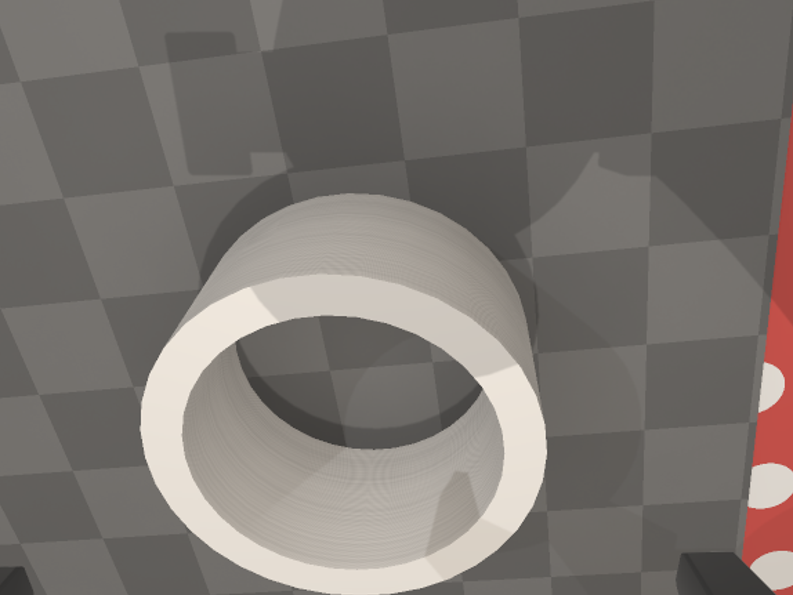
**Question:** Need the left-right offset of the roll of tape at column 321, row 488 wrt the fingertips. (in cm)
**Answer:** Estimate: 1.8 cm to the left.

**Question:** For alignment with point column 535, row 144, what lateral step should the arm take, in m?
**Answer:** 0.039 m to the right, roughly.

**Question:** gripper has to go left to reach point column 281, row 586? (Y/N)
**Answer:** Y.

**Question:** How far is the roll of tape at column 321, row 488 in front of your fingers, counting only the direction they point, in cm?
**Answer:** Close to 9.3 cm.

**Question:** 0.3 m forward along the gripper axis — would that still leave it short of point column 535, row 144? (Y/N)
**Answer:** N.

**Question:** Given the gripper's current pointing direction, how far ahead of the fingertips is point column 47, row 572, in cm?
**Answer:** Around 11.8 cm forward.

